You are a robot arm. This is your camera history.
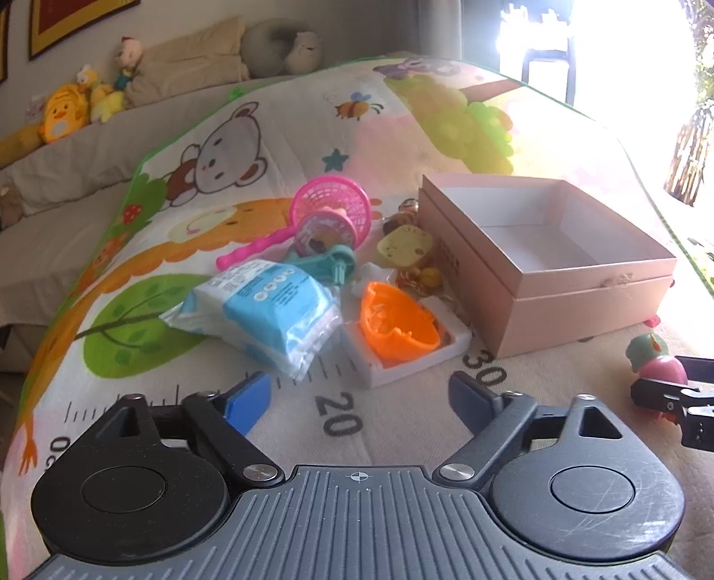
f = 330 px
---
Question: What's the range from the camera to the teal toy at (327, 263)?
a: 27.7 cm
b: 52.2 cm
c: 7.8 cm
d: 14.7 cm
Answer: a

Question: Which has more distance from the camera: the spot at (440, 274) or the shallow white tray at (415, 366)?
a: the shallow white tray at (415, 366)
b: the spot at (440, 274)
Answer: b

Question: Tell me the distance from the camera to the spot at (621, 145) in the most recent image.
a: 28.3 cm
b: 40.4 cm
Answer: b

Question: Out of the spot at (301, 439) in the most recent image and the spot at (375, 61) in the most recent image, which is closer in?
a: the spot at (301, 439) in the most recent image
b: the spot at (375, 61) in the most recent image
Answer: a

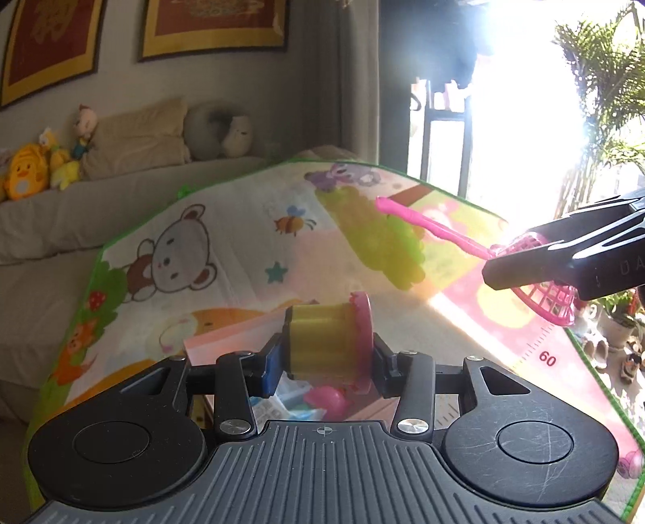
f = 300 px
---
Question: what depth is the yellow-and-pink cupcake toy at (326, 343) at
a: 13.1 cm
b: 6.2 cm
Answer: a

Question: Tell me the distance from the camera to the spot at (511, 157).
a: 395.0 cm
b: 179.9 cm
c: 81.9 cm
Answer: b

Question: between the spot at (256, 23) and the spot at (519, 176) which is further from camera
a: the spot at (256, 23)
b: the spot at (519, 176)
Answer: b

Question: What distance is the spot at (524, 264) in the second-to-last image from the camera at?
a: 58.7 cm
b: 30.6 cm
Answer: b

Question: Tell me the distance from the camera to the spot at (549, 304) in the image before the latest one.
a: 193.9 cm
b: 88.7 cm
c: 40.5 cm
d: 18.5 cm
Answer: d

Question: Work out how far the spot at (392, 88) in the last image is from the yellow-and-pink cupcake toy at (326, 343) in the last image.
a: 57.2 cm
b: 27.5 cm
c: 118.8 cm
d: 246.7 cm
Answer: c

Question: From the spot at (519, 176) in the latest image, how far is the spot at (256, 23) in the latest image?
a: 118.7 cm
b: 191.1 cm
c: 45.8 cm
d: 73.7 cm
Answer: b

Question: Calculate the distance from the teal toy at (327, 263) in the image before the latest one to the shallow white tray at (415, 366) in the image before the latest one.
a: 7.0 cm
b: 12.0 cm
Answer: b

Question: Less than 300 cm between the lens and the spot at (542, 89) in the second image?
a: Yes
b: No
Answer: a

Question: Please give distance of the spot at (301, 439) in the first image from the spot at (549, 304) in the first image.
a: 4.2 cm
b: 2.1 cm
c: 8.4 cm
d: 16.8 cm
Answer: d

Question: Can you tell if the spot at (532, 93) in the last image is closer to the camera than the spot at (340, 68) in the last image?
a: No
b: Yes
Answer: a

